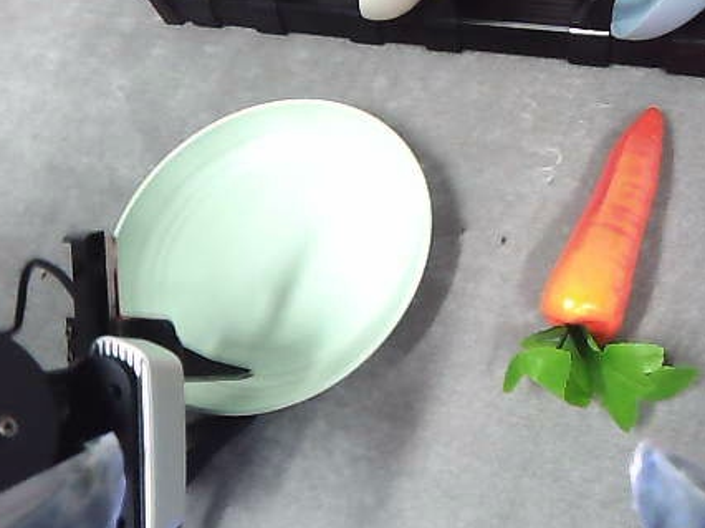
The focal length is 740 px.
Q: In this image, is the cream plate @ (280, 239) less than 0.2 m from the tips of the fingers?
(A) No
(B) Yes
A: (A) No
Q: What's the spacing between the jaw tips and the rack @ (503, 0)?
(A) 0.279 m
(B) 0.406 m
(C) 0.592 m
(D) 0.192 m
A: (B) 0.406 m
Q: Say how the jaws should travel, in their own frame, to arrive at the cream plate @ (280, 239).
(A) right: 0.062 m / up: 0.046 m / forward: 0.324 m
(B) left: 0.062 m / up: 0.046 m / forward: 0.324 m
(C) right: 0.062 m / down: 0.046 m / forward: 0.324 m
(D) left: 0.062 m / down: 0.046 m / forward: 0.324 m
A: (D) left: 0.062 m / down: 0.046 m / forward: 0.324 m
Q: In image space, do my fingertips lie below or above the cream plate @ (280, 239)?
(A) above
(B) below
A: (B) below
